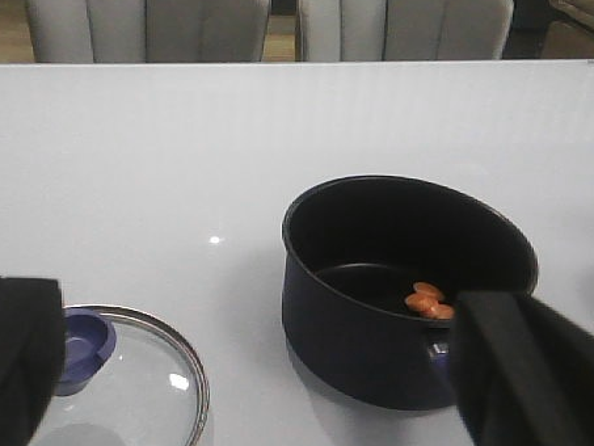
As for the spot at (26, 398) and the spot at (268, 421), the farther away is the spot at (268, 421).
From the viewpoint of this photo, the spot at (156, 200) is 24.2 inches away.
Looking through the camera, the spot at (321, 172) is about 27.1 inches away.
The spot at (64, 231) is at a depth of 22.0 inches.
